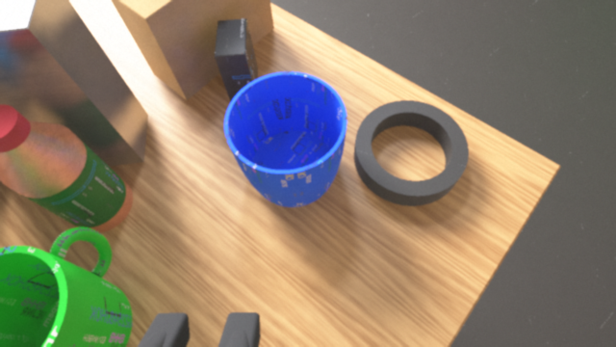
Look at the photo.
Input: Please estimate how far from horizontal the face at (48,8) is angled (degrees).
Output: 90
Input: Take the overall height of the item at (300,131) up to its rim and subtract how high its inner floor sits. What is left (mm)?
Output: 78
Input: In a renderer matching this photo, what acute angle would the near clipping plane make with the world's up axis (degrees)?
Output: 63
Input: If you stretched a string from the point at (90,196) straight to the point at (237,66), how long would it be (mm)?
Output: 175
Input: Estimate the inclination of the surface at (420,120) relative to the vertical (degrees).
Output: 0
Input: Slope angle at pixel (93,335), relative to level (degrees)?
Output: 89
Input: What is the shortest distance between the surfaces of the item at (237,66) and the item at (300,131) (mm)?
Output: 45
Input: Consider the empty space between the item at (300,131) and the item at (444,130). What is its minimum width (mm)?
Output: 15
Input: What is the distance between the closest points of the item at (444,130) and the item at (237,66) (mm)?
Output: 119
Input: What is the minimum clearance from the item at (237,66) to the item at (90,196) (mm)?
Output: 136
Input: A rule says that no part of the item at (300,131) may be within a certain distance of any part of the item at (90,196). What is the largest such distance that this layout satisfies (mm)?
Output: 111
